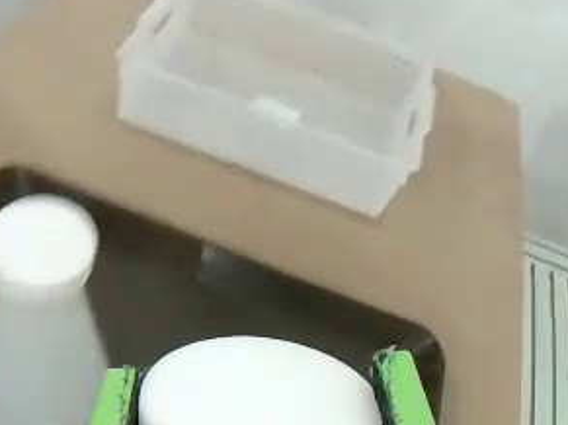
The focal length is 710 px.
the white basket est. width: 282 millimeters
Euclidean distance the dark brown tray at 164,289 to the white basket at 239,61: 341 millimeters
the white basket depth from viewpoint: 782 millimeters
